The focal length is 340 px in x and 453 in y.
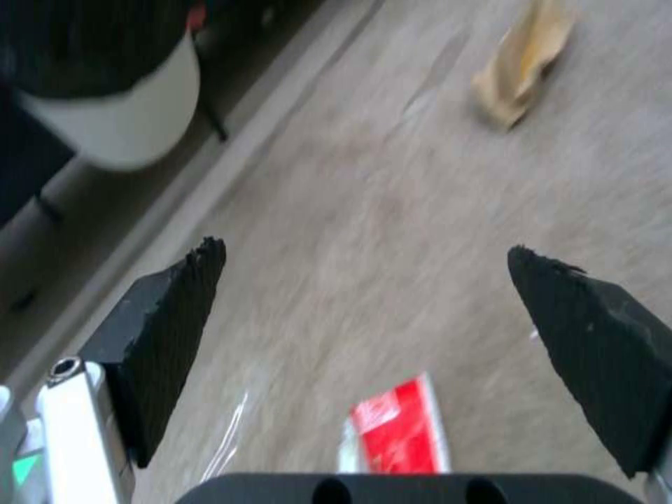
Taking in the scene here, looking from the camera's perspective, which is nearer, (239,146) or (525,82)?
(525,82)

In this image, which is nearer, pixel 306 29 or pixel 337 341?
pixel 337 341

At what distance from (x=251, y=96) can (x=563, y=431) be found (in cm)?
106.0

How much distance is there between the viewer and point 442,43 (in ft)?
2.279

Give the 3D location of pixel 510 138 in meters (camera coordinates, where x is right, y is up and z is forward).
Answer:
(0.238, 0.118, 0.462)

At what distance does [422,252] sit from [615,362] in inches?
13.91

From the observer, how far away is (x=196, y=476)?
0.402 metres

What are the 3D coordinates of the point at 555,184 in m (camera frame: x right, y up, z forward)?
(0.253, 0.060, 0.390)

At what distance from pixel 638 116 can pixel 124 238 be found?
1.091 m

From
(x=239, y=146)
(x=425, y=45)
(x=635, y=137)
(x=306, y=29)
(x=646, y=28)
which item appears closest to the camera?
(x=635, y=137)

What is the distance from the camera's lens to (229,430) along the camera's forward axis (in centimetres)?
41.6

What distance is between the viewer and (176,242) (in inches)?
30.27

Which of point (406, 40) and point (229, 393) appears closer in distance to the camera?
point (229, 393)

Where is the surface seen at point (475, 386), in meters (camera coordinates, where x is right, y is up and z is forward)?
(0.128, -0.093, 0.313)

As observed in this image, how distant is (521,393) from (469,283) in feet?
0.346

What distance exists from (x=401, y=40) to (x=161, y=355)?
2.760ft

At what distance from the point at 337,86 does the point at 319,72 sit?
137mm

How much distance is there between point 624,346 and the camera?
0.074 metres

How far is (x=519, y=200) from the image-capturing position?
1.316 ft

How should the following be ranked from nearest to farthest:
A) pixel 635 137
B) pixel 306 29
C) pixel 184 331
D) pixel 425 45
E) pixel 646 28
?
pixel 184 331, pixel 635 137, pixel 646 28, pixel 425 45, pixel 306 29

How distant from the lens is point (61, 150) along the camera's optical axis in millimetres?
661

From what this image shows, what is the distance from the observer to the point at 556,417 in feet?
0.893

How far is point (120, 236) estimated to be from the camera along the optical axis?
94.5cm
